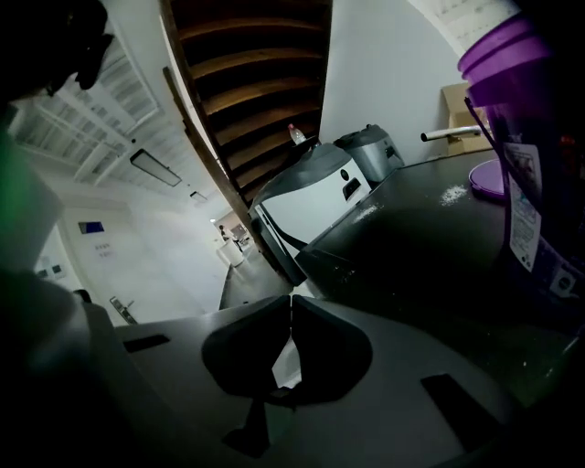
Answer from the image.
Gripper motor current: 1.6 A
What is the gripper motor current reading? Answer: 1.6 A
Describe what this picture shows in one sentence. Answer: A wide-angle view past a dark gripper shows a purple bucket and a cardboard box on a dark counter, with white-and-black appliances and a white-walled corridor beyond.
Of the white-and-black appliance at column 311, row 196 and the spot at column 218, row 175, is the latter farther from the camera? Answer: Yep
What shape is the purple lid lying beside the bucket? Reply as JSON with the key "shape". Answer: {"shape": "round"}
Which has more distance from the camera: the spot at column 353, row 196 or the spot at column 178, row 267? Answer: The spot at column 178, row 267
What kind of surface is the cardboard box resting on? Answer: A dark countertop
